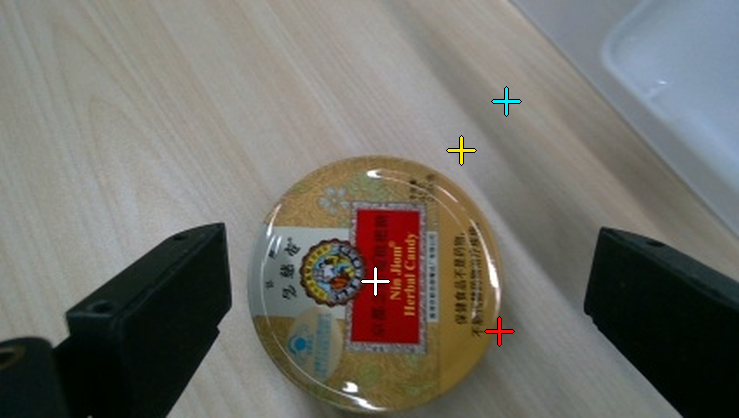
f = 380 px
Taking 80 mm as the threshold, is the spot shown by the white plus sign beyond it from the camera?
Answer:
yes
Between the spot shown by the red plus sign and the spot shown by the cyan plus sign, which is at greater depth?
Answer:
The more distant is the spot shown by the cyan plus sign.
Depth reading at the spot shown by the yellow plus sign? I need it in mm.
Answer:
About 138 mm.
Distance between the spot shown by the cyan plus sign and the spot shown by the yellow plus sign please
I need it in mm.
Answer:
Roughly 27 mm in a straight line.
